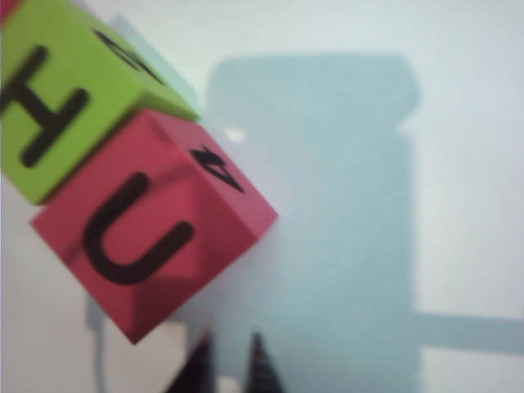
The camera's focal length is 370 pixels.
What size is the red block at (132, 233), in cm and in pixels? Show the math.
Actual size ≈ 6.6 cm
Endpoints: (79, 280), (224, 154)
Size in the image = √((224 − 79)² + (280 − 154)²) = 192 px
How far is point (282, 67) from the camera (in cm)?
15.1
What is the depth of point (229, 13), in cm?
15.4
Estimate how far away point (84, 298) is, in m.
0.169
